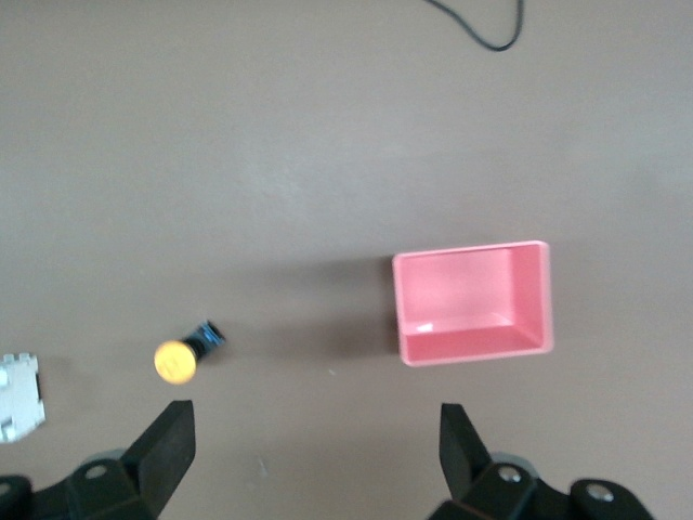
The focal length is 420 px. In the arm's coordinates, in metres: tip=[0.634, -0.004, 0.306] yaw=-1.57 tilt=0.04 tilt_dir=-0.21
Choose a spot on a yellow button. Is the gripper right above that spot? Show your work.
Yellow button: pixel (174, 356)
Going straight down, the gripper lands at: (334, 295)
Gap right in the image ≈ -0.148 m
Gap up in the image ≈ -0.043 m
Image right, in the arm's axes = (cos(yaw), sin(yaw)) = (cos(-1.57), sin(-1.57)) = (0.001, -1.000)
Image up, in the arm's axes = (-sin(yaw), cos(yaw)) = (1.000, 0.001)
Move = gap right × image right + gap up × image up = -0.148 × (0.001, -1.000) + (-0.043) × (1.000, 0.001) = (-0.043, 0.148) m
New position = tip + move = (0.634, -0.004) + (-0.043, 0.148) = (0.591, 0.144) m
Length of the move = √((-0.043)² + 0.148²) = 0.154 m
Lined up (within 0.02 m)? 0.154 ≥ 0.02, so no
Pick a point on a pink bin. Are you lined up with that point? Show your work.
Pink bin: pixel (472, 303)
Going straight down, the gripper lands at: (334, 295)
Gap right in the image ≈ 0.153 m
Gap up in the image ≈ -0.012 m
Image right, in the arm's axes = (cos(yaw), sin(yaw)) = (cos(-1.57), sin(-1.57)) = (0.001, -1.000)
Image up, in the arm's axes = (-sin(yaw), cos(yaw)) = (1.000, 0.001)
Move = gap right × image right + gap up × image up = 0.153 × (0.001, -1.000) + (-0.012) × (1.000, 0.001) = (-0.012, -0.153) m
New position = tip + move = (0.634, -0.004) + (-0.012, -0.153) = (0.622, -0.157) m
Length of the move = √((-0.012)² + (-0.153)²) = 0.153 m
Lined up (within 0.02 m)? 0.153 ≥ 0.02, so no
